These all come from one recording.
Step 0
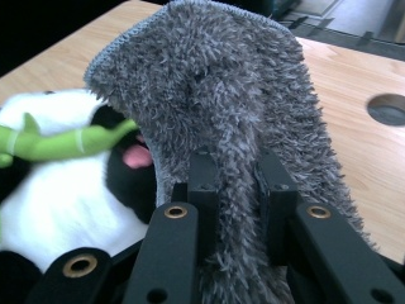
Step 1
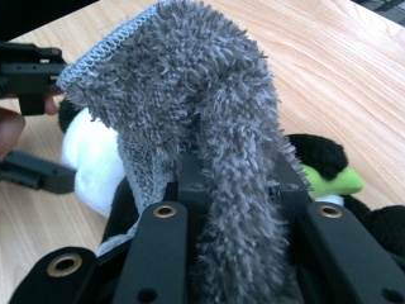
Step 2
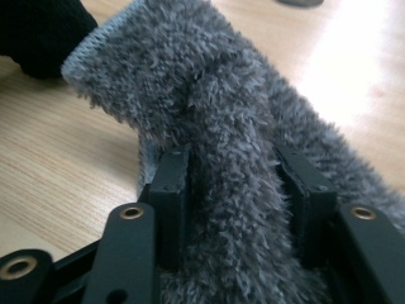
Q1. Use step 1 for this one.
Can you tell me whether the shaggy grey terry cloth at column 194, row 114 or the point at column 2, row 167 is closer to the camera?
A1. The shaggy grey terry cloth at column 194, row 114

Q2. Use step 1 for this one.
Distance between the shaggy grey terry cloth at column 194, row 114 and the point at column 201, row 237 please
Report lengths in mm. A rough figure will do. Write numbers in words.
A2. Forty-three millimetres

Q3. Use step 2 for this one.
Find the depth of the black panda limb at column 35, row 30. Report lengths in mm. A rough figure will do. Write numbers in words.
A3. One hundred thirty-five millimetres

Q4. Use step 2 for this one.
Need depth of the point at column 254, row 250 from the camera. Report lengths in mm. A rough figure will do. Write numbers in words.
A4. Seventy-four millimetres

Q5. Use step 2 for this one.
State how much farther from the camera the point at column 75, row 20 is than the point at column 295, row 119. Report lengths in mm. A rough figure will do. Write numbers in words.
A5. Twenty-eight millimetres

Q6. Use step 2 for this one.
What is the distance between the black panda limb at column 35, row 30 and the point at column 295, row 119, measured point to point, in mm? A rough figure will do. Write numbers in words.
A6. One hundred thirty-one millimetres

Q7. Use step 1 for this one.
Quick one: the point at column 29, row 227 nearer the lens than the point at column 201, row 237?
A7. No

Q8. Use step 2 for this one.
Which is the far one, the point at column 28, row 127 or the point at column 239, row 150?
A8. The point at column 28, row 127

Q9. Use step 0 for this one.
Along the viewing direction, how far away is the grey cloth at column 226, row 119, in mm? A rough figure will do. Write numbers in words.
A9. Ninety-one millimetres

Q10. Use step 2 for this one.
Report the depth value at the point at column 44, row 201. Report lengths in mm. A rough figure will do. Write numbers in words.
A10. One hundred eighteen millimetres

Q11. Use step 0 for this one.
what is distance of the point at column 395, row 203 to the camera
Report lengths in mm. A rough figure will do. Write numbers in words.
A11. Two hundred twenty-three millimetres

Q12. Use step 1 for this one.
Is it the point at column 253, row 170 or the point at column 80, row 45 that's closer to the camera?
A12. The point at column 253, row 170

